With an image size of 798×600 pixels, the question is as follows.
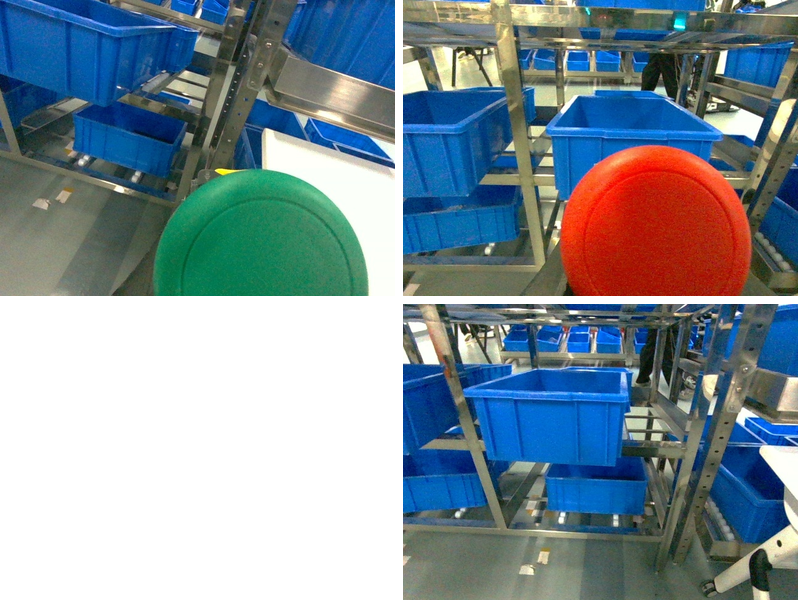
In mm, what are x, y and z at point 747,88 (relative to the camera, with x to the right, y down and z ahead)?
(583, -269, 1014)

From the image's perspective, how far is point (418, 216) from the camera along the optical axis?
0.876m

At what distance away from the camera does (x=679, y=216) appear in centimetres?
6.7

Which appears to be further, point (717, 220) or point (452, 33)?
point (452, 33)

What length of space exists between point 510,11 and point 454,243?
86.6 cm

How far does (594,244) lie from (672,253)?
21 millimetres

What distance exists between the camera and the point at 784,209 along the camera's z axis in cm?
87.7

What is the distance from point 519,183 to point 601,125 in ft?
1.243

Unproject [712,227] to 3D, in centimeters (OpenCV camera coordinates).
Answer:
(2.9, 2.0, 6.7)

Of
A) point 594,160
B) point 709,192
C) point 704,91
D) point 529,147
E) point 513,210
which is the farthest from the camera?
point 704,91

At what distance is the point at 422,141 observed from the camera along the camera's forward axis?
50.4 cm

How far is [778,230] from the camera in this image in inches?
35.79

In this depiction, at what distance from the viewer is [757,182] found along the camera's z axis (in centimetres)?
73.7

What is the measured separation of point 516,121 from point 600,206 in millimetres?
583

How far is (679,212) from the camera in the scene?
0.219ft

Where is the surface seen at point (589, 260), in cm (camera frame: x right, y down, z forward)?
(-0.4, 2.9, 6.8)

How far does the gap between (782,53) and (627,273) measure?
1.140m

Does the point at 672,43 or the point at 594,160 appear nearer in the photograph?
the point at 594,160

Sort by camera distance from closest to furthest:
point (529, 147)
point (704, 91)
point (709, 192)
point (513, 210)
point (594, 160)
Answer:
1. point (709, 192)
2. point (594, 160)
3. point (529, 147)
4. point (513, 210)
5. point (704, 91)

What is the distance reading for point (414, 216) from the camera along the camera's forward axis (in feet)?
2.863

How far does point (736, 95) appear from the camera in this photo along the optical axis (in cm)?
100.9

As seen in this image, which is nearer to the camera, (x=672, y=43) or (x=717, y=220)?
(x=717, y=220)

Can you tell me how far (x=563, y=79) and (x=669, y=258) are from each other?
128.1 centimetres
